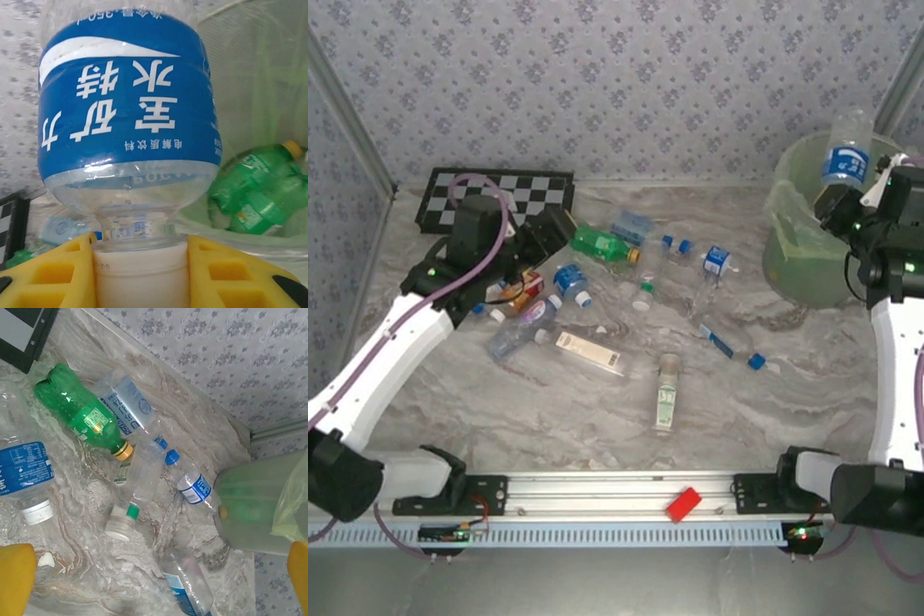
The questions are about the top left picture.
Work out how far the point at (262, 22) is from the pale-green bin at (266, 83).
3.5 inches
For this image, determine the depth of the point at (267, 148).
17.7 inches
Camera-to-pale-green bin at (266, 83) range?
13.4 inches
Tell me: the green bottle at (259, 184) or the blue label at (128, 115), which is nearer the camera?
the blue label
Distance of the point at (225, 105) from the lens?
14.6 inches
The point at (136, 150) — depth?
2.8 inches
